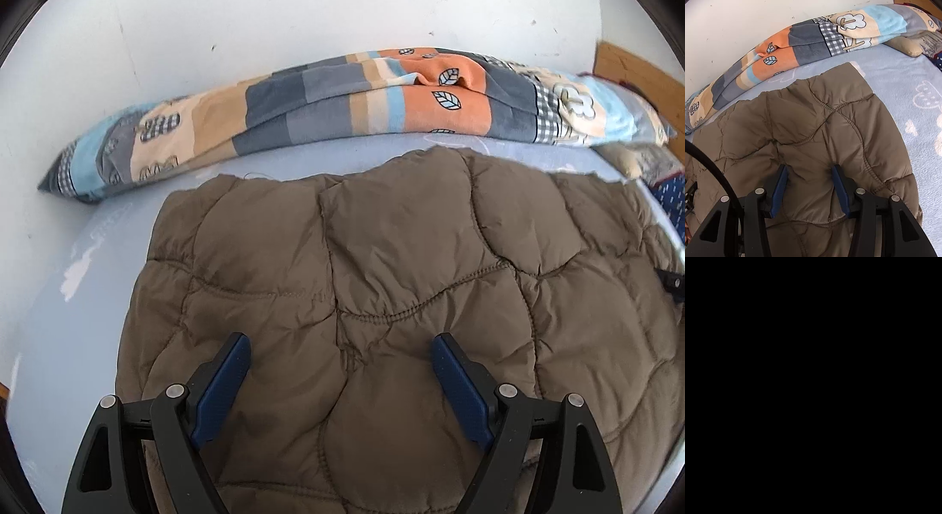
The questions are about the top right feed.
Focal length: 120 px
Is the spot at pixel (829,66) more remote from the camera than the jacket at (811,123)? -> yes
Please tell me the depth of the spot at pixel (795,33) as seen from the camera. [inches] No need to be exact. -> around 13 inches
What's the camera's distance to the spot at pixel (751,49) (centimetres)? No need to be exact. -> around 67 centimetres
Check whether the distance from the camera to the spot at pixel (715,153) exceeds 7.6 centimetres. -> yes
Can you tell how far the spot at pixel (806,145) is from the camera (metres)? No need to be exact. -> around 0.13 metres
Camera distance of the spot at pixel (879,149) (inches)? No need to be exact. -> around 4 inches
